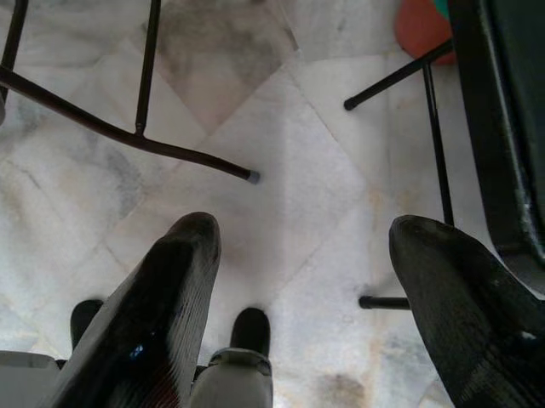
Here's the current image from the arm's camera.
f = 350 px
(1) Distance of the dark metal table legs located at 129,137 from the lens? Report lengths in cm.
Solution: 55.1cm.
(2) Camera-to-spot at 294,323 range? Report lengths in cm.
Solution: 63.8cm.
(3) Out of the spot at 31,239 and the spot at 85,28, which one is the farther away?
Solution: The spot at 85,28.
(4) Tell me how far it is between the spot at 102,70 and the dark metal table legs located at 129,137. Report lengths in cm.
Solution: 33.1cm.
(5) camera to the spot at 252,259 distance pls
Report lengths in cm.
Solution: 66.1cm.
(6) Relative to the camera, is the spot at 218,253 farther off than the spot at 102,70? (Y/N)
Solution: N.
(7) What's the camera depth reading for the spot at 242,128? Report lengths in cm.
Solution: 72.5cm.
